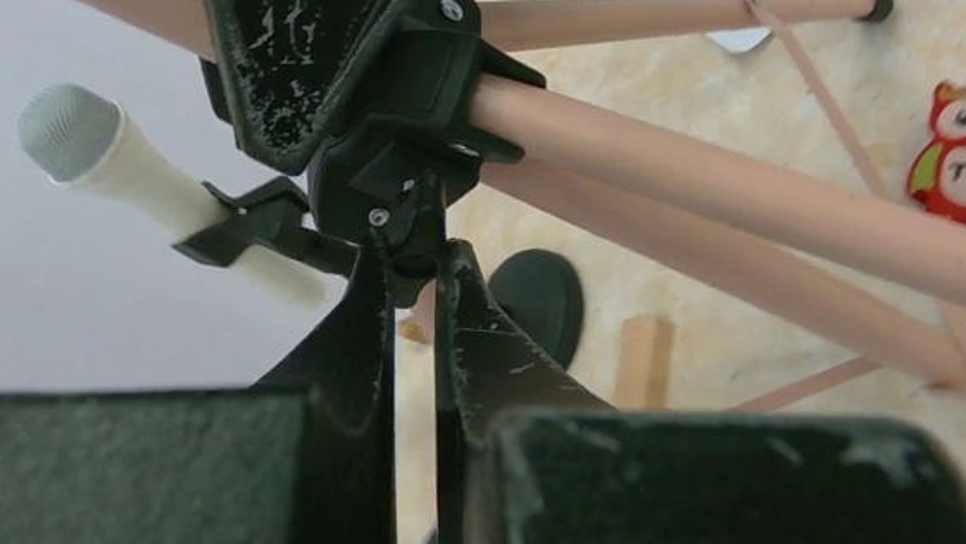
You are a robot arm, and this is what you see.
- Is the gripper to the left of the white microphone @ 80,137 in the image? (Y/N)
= N
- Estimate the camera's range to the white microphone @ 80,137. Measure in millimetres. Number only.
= 349
